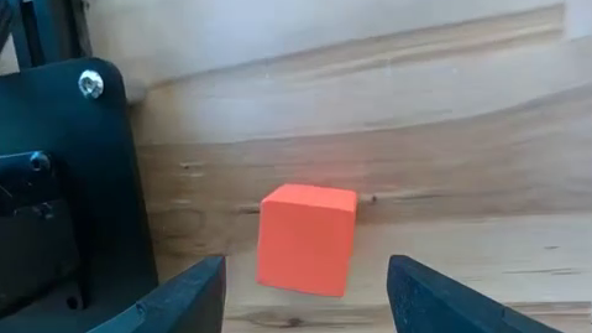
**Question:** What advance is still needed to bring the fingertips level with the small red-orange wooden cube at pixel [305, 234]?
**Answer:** It's 0.020m.

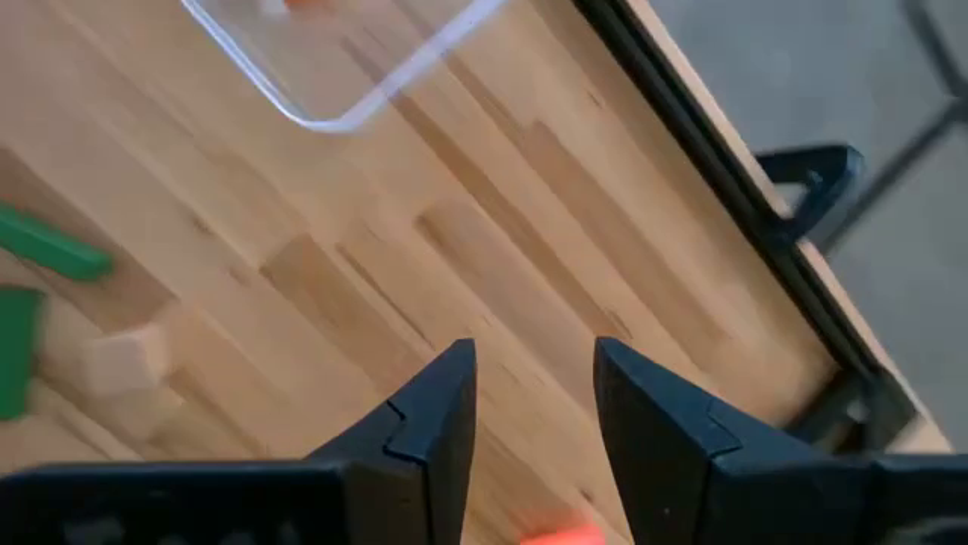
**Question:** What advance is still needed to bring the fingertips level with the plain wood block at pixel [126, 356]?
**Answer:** It's 0.163m.

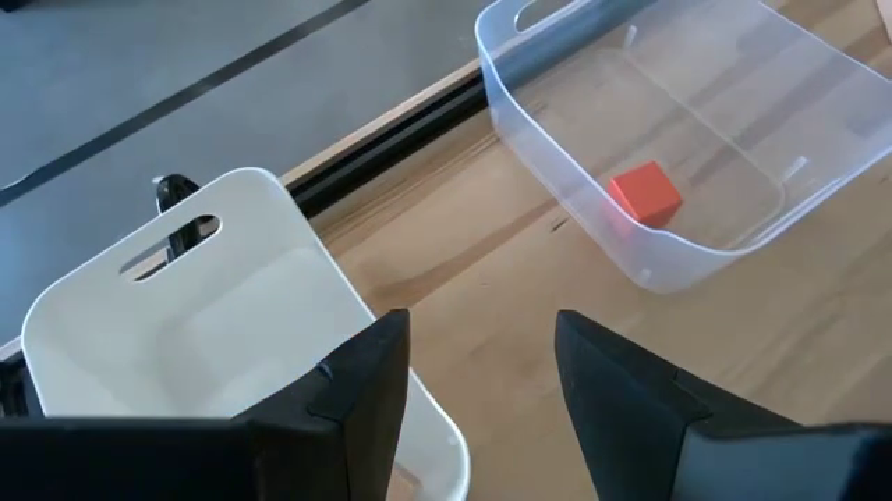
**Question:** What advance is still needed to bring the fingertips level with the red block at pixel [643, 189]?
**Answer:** It's 0.162m.

